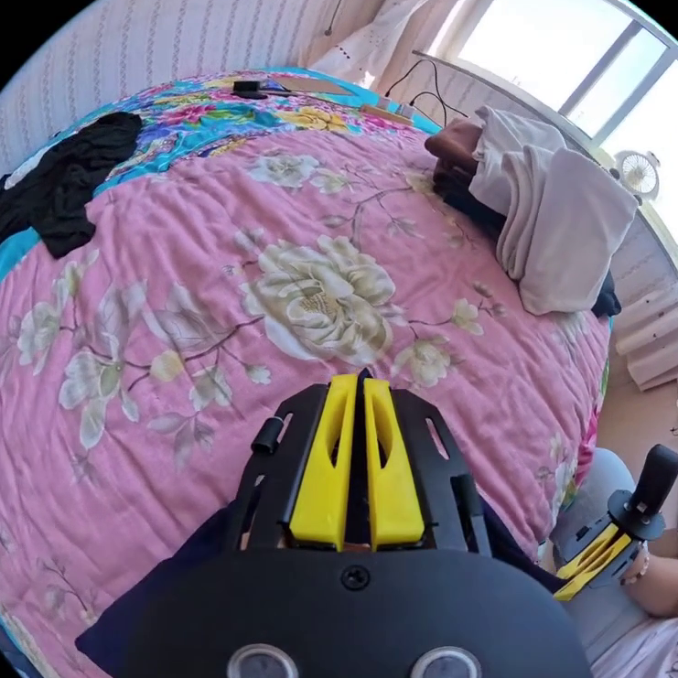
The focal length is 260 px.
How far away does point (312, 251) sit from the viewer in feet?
1.155

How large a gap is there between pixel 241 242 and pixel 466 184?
474 millimetres

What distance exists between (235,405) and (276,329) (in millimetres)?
97

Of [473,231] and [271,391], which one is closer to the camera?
[271,391]

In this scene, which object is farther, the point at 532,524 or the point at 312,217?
the point at 312,217

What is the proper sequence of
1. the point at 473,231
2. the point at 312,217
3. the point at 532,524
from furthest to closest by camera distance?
the point at 473,231 → the point at 312,217 → the point at 532,524

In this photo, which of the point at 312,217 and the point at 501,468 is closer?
the point at 501,468

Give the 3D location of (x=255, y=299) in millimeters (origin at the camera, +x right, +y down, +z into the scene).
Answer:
(-100, -49, 305)

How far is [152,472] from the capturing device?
18.9cm

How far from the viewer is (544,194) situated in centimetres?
32.3

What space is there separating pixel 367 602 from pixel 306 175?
53.5 centimetres

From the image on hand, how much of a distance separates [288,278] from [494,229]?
49.5 centimetres

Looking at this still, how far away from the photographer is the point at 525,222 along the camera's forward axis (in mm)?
377

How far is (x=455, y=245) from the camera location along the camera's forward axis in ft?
1.455

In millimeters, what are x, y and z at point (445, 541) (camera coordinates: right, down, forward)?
(26, 51, 48)

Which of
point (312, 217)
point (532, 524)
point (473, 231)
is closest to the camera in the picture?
point (532, 524)

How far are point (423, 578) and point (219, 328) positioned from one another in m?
0.293

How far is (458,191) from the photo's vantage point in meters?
0.493

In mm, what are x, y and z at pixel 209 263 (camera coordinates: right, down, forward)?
(-164, -98, 304)

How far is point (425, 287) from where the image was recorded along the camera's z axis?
0.366 m

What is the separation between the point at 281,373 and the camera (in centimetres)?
27.3

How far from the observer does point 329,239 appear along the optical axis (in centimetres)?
37.0

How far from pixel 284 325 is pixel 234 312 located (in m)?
0.060
